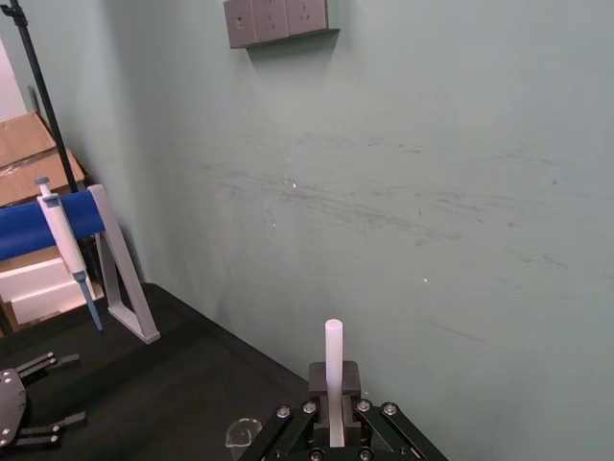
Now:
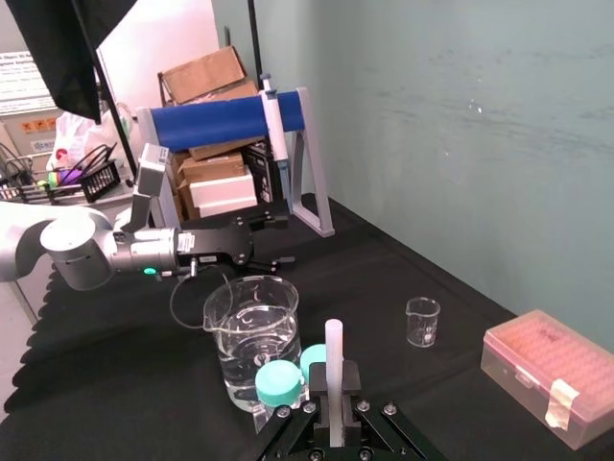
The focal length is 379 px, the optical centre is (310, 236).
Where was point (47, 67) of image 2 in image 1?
out of view
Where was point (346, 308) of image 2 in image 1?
[168, 442]
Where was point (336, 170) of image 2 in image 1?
[174, 241]
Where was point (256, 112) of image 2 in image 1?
[37, 222]
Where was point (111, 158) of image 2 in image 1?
out of view
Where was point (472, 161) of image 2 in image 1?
[297, 232]
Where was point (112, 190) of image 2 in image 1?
out of view
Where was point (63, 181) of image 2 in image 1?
out of view
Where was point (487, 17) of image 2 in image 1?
[285, 104]
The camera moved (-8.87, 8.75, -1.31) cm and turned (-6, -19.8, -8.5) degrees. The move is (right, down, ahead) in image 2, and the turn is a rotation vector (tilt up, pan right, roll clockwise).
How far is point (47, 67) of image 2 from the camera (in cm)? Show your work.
In image 1: out of view, so can't triangulate
Estimated depth ~ 101.0 cm
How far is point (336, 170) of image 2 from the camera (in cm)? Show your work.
In image 1: (174, 241)
Lens distortion: small
Without the rotation = (174, 241) rotated by (6, 19.8, 8.5) degrees = (313, 192)
Shift in x = 313 - 336 = -23 px
Pixels from centre = 313 - 310 = 3 px
Depth = (focal length * move right - pixels from centre * move ahead) / shift = (379 * (-8.87) - 3 * (-1.31)) / (-23) = (-3361.73 - (-3.93)) / (-23) = -3357.8 / (-23) = 146.0 cm
